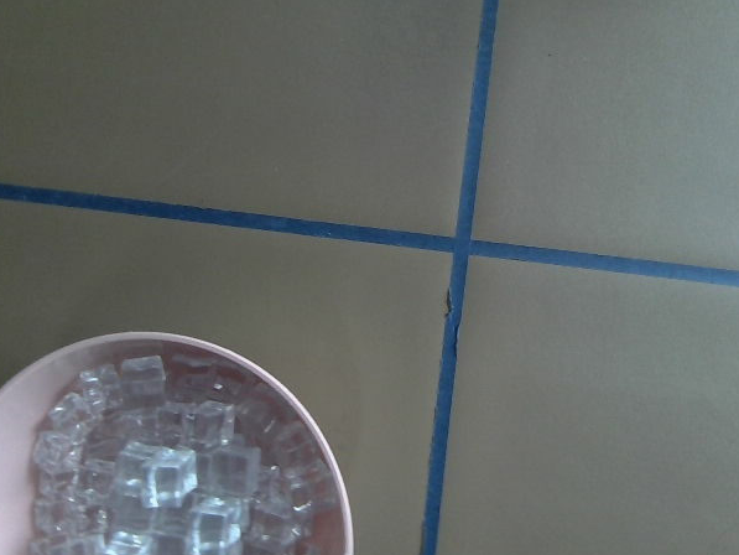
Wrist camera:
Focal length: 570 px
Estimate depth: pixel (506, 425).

About 37.1 cm.

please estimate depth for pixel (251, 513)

About 31.8 cm.

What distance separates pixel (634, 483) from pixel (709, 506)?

About 5.2 cm.

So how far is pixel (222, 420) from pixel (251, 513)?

About 5.4 cm.

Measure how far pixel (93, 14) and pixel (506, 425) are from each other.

About 38.6 cm.

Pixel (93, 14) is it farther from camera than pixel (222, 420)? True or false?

True.

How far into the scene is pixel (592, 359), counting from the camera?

About 37.2 cm.

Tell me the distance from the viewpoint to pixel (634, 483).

About 36.9 cm.

